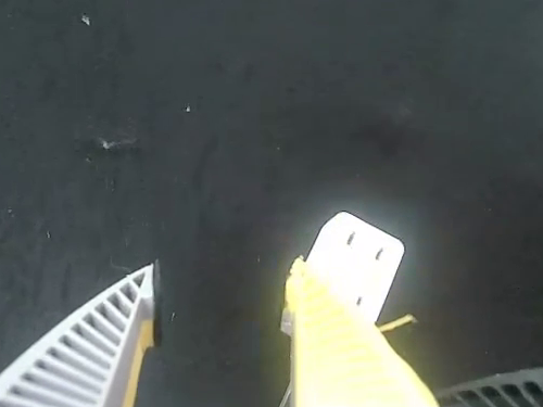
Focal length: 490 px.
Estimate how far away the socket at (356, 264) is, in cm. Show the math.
Physical span ≈ 3.1 cm
Edge pixels: (314, 242), (391, 283)
Span in the image = √((391 − 314)² + (283 − 242)²) = 87 px
Depth = focal length × physical span ÷ span in the image = 490 × 3.1 ÷ 87 = 17.5 cm
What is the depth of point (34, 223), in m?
0.197
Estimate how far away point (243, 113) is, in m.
0.228
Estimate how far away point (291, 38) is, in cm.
24.9
